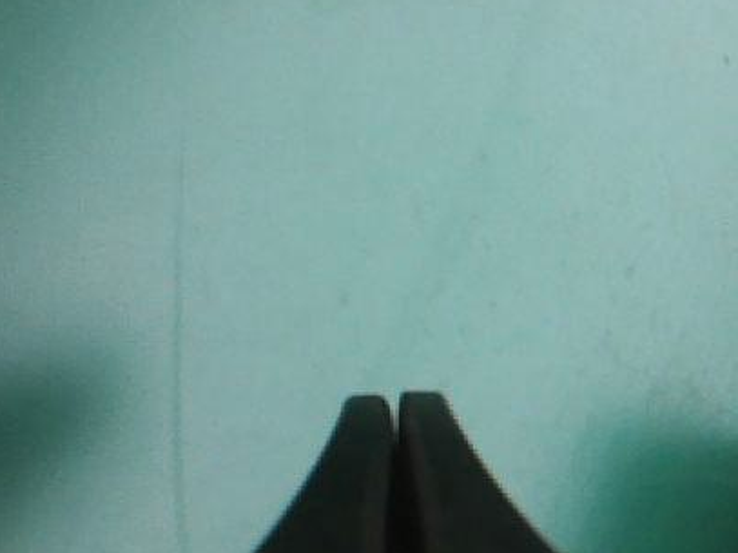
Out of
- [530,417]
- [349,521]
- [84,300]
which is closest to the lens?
[349,521]

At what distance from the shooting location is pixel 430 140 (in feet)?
0.752

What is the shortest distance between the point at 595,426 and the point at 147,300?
13.8cm

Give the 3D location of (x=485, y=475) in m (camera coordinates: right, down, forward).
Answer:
(0.012, 0.021, 0.095)

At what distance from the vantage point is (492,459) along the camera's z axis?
0.777 ft

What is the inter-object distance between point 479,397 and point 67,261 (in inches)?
4.36

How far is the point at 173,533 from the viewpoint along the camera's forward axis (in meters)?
0.187

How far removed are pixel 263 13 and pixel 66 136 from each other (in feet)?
0.179

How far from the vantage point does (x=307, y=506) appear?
0.293 feet

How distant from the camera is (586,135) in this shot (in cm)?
26.3

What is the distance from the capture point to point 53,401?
174mm

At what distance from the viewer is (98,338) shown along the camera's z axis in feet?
0.587

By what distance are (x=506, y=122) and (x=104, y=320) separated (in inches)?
4.83

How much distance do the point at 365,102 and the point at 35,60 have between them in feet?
0.254

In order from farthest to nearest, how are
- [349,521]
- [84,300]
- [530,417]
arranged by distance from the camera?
1. [530,417]
2. [84,300]
3. [349,521]

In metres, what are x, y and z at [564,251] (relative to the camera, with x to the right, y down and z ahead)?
(0.056, -0.007, 0.256)

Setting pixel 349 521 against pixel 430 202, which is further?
pixel 430 202

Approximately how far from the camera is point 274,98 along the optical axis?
0.204 meters

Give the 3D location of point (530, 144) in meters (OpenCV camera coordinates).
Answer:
(0.045, -0.037, 0.250)

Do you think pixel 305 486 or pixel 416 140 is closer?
pixel 305 486

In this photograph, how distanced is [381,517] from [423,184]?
0.147 m

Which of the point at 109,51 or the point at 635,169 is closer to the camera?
the point at 109,51

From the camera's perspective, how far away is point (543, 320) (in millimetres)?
249
